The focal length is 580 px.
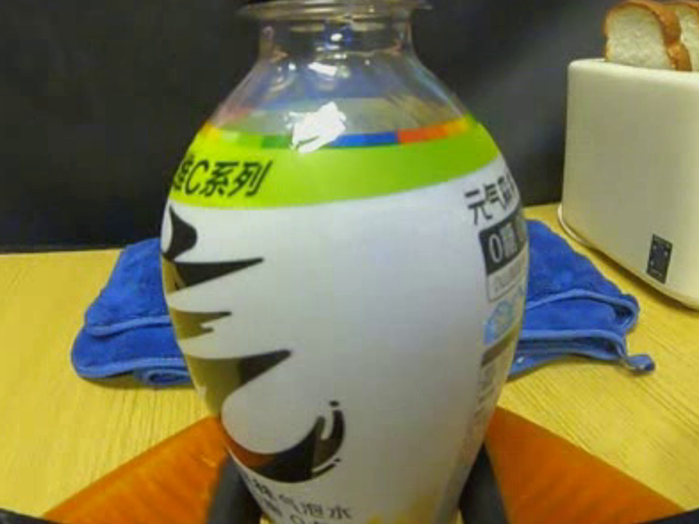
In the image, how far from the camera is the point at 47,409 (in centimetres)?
26.0

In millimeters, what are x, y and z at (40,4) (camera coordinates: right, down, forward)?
(-298, -258, 428)

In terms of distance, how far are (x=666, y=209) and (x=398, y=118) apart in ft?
0.99

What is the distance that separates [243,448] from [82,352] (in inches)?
9.36

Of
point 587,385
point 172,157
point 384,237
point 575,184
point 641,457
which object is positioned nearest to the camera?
point 384,237

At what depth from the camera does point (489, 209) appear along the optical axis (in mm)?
79

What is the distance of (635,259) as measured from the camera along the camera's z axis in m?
0.35

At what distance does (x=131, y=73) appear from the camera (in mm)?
471

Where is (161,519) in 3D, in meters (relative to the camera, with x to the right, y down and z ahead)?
(-0.035, 0.057, 0.094)

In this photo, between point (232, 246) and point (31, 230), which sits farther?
point (31, 230)

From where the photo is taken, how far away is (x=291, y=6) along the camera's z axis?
0.258 ft

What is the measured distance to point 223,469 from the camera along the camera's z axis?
113mm

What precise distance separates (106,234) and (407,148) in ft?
1.74

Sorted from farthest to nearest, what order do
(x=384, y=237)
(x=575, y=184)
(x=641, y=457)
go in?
1. (x=575, y=184)
2. (x=641, y=457)
3. (x=384, y=237)

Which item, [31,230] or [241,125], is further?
[31,230]

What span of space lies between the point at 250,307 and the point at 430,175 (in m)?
0.03

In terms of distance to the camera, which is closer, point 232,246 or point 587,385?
point 232,246

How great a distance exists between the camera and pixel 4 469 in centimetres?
21.2

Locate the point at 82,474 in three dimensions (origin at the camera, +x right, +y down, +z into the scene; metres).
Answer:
(-0.115, 0.113, 0.219)

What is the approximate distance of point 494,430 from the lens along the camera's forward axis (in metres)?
0.12

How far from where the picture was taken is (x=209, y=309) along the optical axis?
79 millimetres

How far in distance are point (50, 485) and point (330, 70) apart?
0.23 meters

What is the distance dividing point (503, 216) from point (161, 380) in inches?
9.77
